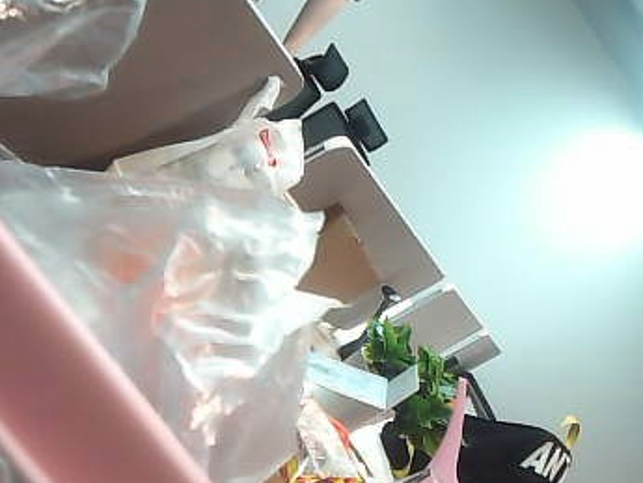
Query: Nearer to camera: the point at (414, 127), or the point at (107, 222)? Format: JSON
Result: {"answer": "point at (107, 222)"}
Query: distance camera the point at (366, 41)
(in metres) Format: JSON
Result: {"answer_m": 5.32}
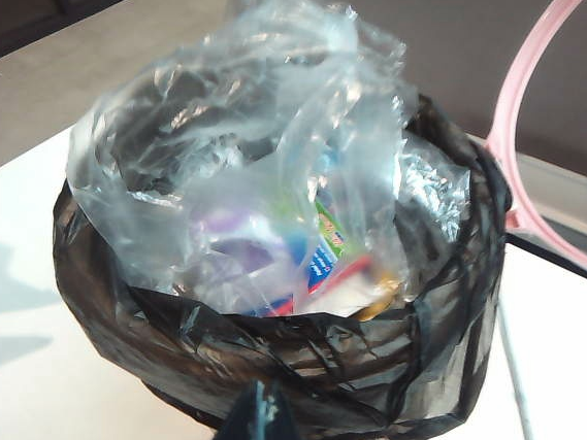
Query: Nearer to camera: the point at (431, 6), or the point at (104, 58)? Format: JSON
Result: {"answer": "point at (431, 6)"}
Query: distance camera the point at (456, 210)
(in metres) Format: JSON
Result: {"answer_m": 0.24}
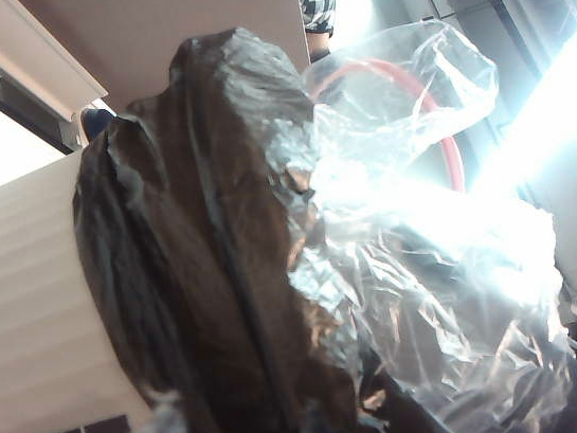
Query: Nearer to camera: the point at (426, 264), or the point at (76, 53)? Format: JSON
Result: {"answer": "point at (426, 264)"}
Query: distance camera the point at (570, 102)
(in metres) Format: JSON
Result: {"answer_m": 2.96}
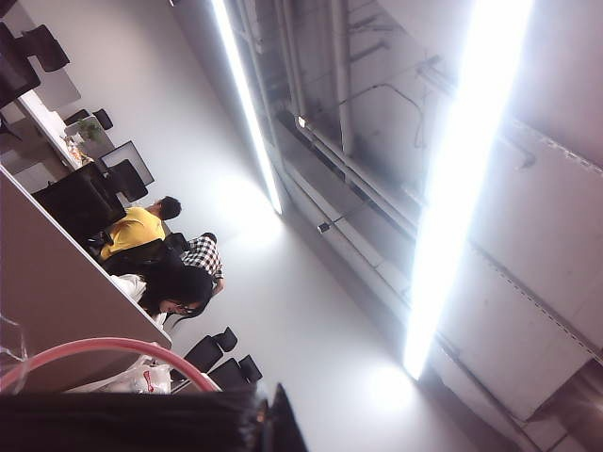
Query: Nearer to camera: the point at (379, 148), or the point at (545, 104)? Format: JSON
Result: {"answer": "point at (545, 104)"}
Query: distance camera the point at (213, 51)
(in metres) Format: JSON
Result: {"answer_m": 5.75}
